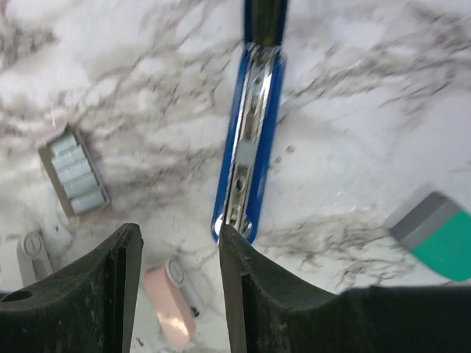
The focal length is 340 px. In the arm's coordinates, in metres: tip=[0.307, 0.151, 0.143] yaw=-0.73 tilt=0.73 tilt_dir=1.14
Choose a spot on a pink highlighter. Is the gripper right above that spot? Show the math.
Pink highlighter: at (165, 280)
Where the gripper would land: (224, 185)
Gap right in the picture ≈ -0.045 m
Gap up in the picture ≈ -0.075 m
Picture right, in the arm's axes = (cos(yaw), sin(yaw)) = (cos(-0.73), sin(-0.73)) = (0.745, -0.667)
Picture up, in the arm's axes = (-sin(yaw), cos(yaw)) = (0.667, 0.745)
Move = gap right * picture right + gap up * picture up = -0.045 * (0.745, -0.667) + (-0.075) * (0.667, 0.745) = (-0.084, -0.026) m
Goal = tip + move = (0.307, 0.151) + (-0.084, -0.026) = (0.223, 0.125) m
Length of the move = sqrt((-0.084)^2 + (-0.026)^2) = 0.088 m
Lined up (within 0.02 m)? 0.088 >= 0.02, so no
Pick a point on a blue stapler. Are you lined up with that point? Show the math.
Blue stapler: at (238, 206)
Where the gripper would land: (224, 185)
Gap right in the picture ≈ 0.013 m
Gap up in the picture ≈ -0.010 m
Picture right, in the arm's axes = (cos(yaw), sin(yaw)) = (cos(-0.73), sin(-0.73)) = (0.745, -0.667)
Picture up, in the arm's axes = (-sin(yaw), cos(yaw)) = (0.667, 0.745)
Move = gap right * picture right + gap up * picture up = 0.013 * (0.745, -0.667) + (-0.010) * (0.667, 0.745) = (0.003, -0.016) m
Goal = tip + move = (0.307, 0.151) + (0.003, -0.016) = (0.310, 0.135) m
Length of the move = sqrt(0.003^2 + (-0.016)^2) = 0.016 m
Lined up (within 0.02 m)? 0.016 < 0.02, so yes
